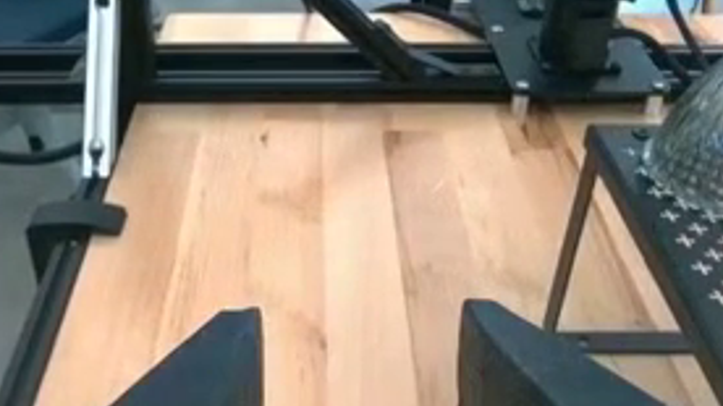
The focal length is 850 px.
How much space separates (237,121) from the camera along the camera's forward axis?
2.228ft

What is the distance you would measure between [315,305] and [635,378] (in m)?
0.18

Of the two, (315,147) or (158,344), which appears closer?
(158,344)

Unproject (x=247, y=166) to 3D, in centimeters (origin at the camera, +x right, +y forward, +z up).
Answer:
(-8.5, 62.3, 2.7)

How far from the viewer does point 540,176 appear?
625 millimetres

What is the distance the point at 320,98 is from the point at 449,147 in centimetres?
12.2

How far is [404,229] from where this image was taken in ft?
1.85

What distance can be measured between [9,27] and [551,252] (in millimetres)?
1481

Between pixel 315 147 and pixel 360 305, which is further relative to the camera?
pixel 315 147

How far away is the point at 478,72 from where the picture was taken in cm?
70.9

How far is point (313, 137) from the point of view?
0.66 meters

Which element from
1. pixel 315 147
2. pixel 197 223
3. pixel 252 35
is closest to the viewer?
pixel 197 223

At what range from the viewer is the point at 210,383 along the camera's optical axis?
77 millimetres

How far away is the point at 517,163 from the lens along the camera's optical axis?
25.11 inches

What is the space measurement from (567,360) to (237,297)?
42.5 centimetres

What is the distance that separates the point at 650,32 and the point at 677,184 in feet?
1.53

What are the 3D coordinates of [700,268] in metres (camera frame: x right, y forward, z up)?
(0.123, 0.321, -0.024)

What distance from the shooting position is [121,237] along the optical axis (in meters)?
0.55

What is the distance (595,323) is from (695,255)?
0.18 metres

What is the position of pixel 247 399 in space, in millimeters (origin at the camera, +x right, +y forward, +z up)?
(-11, 81, -19)

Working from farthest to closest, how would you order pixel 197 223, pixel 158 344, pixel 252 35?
pixel 252 35
pixel 197 223
pixel 158 344

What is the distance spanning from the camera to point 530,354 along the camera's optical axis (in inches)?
3.54
